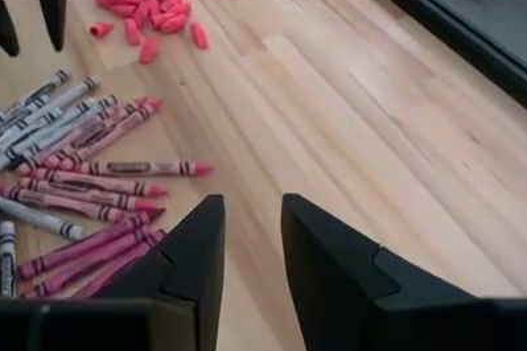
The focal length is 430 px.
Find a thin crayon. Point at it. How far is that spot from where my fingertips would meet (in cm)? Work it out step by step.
Where the fingertips would meet: at (259, 210), depth ≈ 10.9 cm
Thin crayon: at (65, 254), depth ≈ 25.0 cm
Forward = object depth - fingertip depth = 25.0 - 10.9 = 14.1 cm
Right of the fingertips ≈ -10.0 cm
Down from the fingertips ≈ 5.0 cm
Distance = √(forward² + right² + down²) = √(14.1² + (-10.0)² + 5.0²) = 18.0 cm
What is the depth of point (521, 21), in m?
1.816
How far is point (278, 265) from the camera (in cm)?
25.6
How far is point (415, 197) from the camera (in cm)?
29.1
